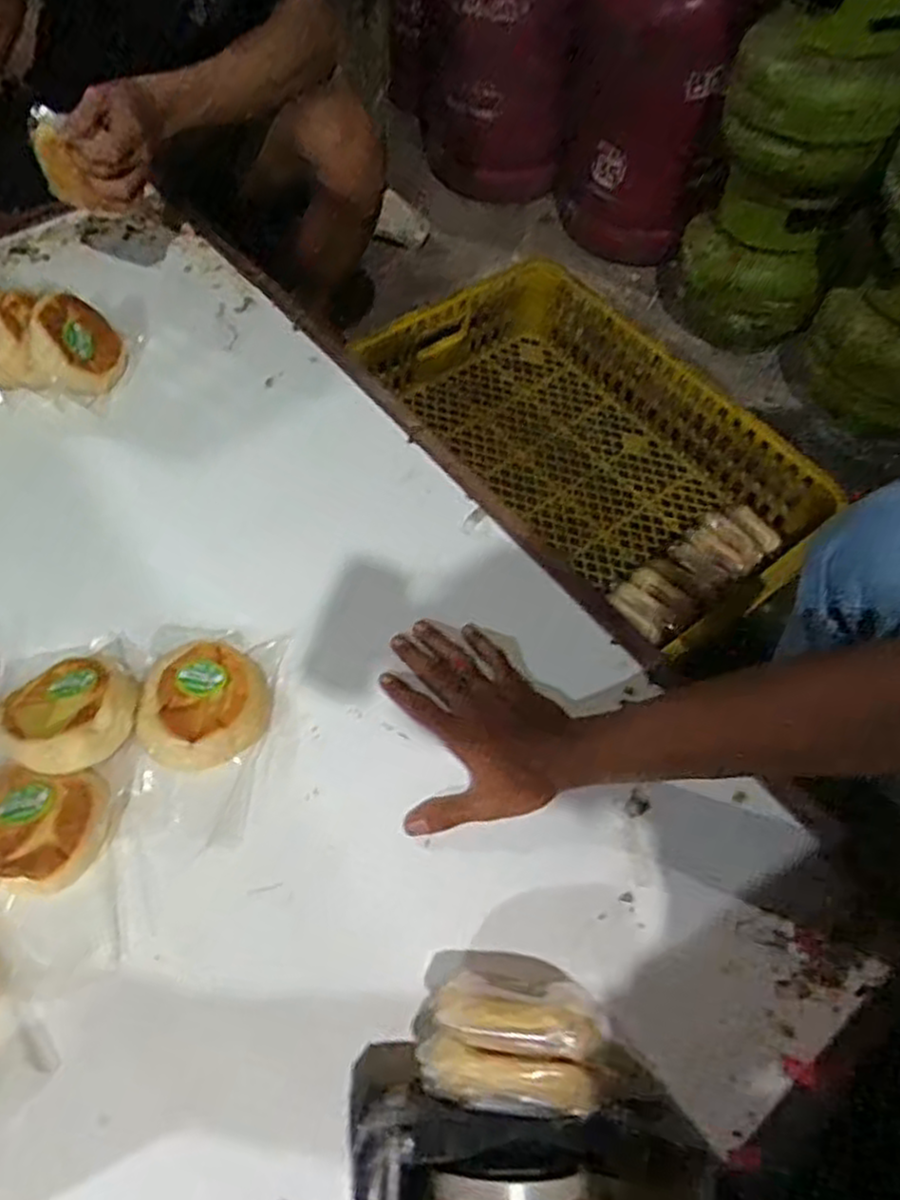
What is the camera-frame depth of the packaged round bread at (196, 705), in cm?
59.5
